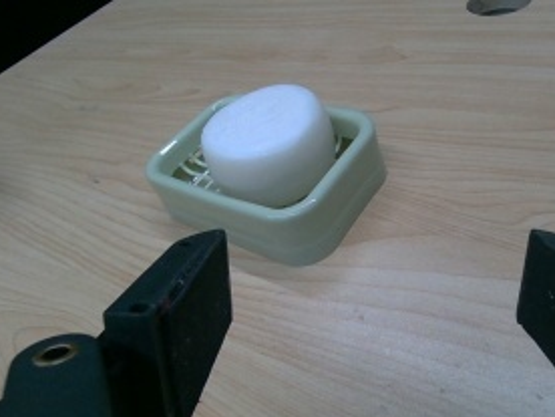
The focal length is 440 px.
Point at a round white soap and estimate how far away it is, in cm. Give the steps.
Position in the image: (266, 137)
Endpoints: (208, 168), (330, 128)
Size in the image = √((330 − 208)² + (168 − 128)²) = 128 px
Actual size ≈ 6.2 cm
Depth = focal length × actual size ÷ size in the image = 440 × 6.2 ÷ 128 = 21.3 cm
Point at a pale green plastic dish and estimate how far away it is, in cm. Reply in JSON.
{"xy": [294, 234], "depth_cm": 20.1}
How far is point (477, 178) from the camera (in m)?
0.227
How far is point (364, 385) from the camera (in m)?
0.170
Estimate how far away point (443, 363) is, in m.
0.168
